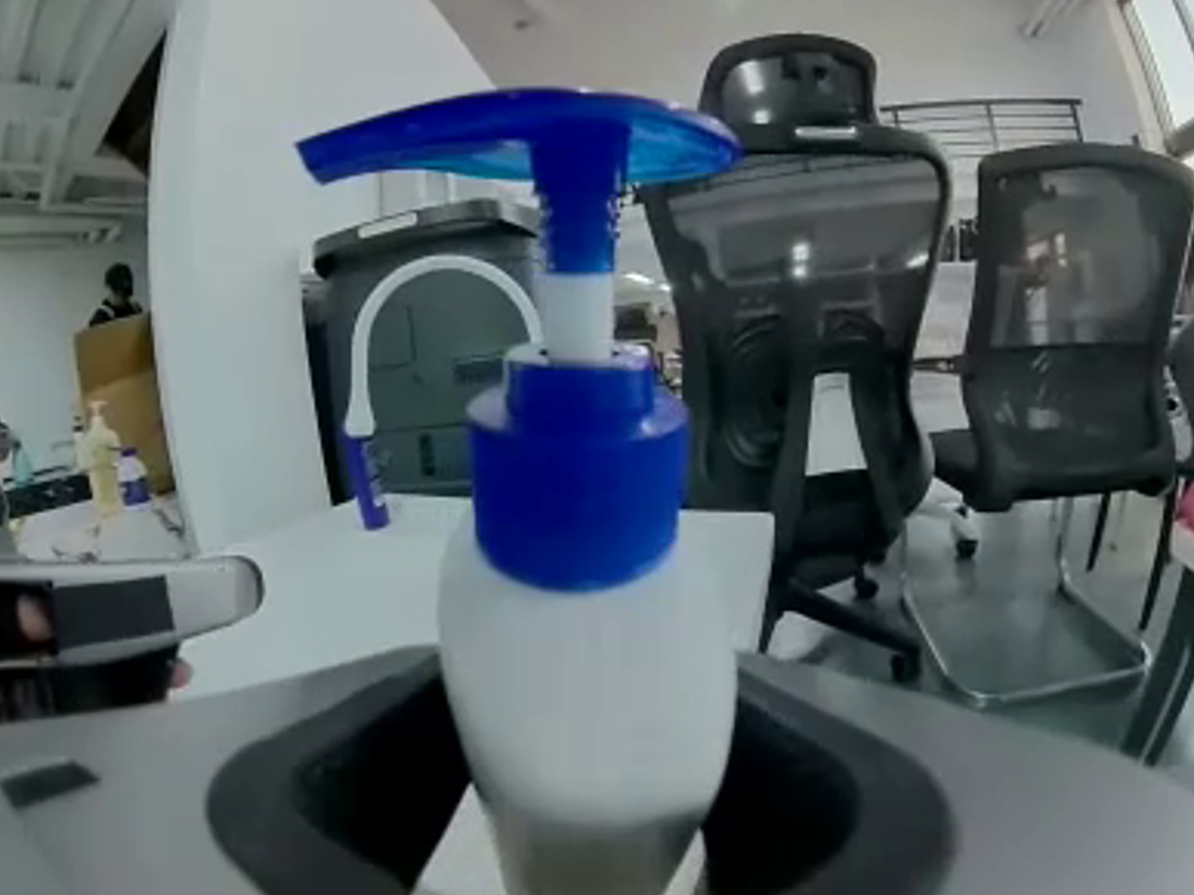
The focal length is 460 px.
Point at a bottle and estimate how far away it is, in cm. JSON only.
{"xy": [587, 658], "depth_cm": 6.3}
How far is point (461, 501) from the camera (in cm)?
71.0
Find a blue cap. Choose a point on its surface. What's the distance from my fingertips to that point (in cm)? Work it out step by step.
Where the fingertips would meet: at (548, 637), depth ≈ 10.7 cm
Blue cap: at (581, 449), depth ≈ 6.2 cm
Ahead = object depth - fingertip depth = 6.2 - 10.7 = -4.5 cm
Right of the fingertips ≈ 0.8 cm
Down from the fingertips ≈ -4.9 cm
Distance = √(ahead² + right² + down²) = √((-4.5)² + 0.8² + (-4.9)²) = 6.7 cm
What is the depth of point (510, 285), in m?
0.50
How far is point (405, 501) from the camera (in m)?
0.75
